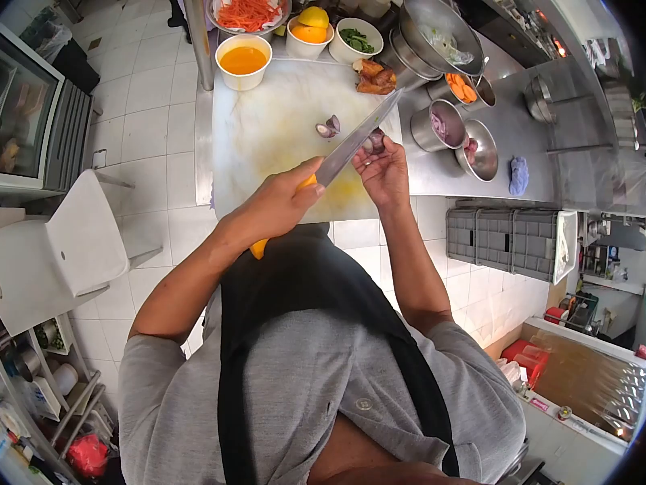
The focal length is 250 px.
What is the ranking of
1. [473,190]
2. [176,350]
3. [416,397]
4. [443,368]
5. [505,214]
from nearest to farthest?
[416,397] < [443,368] < [176,350] < [473,190] < [505,214]

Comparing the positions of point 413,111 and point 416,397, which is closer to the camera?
point 416,397

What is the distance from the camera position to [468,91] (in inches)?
19.11

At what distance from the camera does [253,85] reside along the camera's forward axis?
38.6 centimetres

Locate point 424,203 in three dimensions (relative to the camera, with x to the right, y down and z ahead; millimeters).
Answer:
(698, -266, 1590)

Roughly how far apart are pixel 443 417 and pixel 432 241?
1649 mm

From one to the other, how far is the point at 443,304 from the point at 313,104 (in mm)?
435

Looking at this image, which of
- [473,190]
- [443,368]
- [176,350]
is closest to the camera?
[443,368]

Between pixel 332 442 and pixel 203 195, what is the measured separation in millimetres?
428

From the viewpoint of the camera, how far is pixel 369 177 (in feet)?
1.384

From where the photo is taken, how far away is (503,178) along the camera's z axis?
0.664 m

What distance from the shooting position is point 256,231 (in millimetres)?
280

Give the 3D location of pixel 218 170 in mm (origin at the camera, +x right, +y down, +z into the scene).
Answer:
(-182, -127, 397)

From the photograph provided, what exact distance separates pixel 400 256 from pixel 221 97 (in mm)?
426

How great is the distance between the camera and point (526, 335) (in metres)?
2.002

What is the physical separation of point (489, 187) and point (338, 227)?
89.5 centimetres

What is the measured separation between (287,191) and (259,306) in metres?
0.138

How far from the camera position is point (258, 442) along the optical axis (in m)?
0.116

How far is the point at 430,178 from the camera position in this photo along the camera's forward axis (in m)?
0.564

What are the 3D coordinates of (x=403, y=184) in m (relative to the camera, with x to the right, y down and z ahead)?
(0.129, -0.091, 0.377)

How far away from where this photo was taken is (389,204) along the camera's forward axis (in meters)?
0.394

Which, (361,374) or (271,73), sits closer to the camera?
(361,374)

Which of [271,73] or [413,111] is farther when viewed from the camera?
[413,111]
